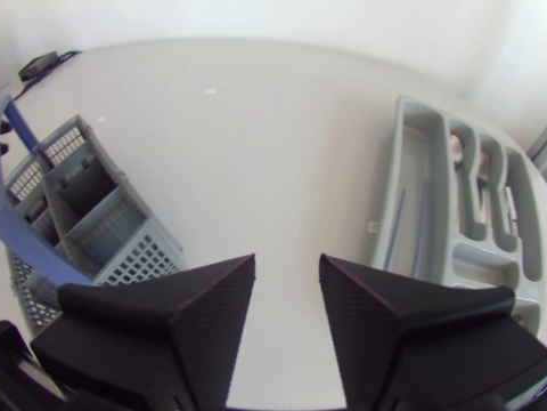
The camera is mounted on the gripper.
distance from camera to the spot at pixel x=209, y=241?
(1) 291 millimeters
(2) 139 millimeters
1

How far are the spot at pixel x=460, y=183 and the spot at pixel x=114, y=159 from each other?
(1) 264 millimeters
(2) 557 millimeters
2

Which is closer to the camera if you compare the spot at pixel x=296, y=295 and the spot at pixel x=460, y=183?
(1) the spot at pixel x=460, y=183
(2) the spot at pixel x=296, y=295
2

How far away from the viewer does the spot at pixel x=305, y=315 sit?
(1) 72 millimeters
(2) 134 millimeters
(3) 247 millimeters
(4) 456 millimeters
3

At what distance from the camera does the spot at pixel x=157, y=140 appear?
(1) 671 millimeters
(2) 380 millimeters
2

For the spot at pixel x=114, y=159 and the spot at pixel x=384, y=82, which is farther from the camera?
(1) the spot at pixel x=114, y=159
(2) the spot at pixel x=384, y=82
2

Compute the norm of the vector from the spot at pixel x=157, y=140 to the spot at pixel x=384, y=82.
(1) 474 millimeters
(2) 279 millimeters
1

